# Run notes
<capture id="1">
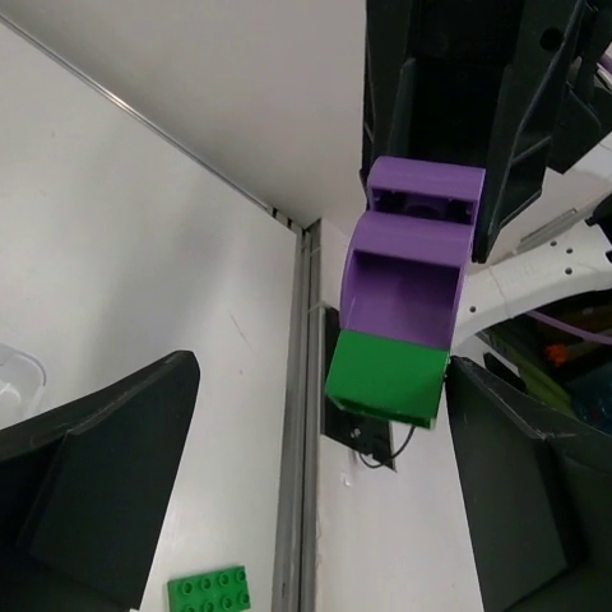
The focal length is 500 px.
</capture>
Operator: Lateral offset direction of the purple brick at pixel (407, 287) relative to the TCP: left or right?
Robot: right
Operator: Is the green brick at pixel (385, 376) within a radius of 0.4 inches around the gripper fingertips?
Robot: nope
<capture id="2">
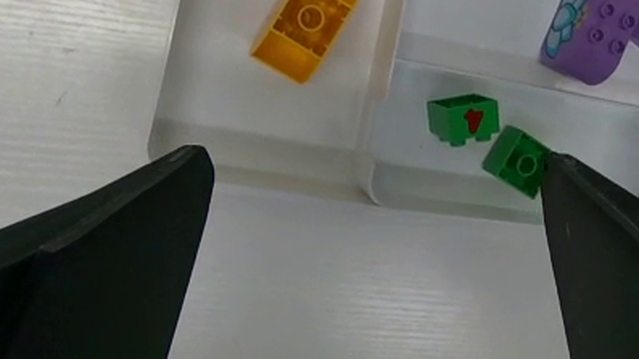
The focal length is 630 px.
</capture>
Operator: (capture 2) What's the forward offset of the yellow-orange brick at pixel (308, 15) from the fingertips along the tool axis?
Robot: 6.0 inches
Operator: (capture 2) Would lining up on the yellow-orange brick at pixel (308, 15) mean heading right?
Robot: nope
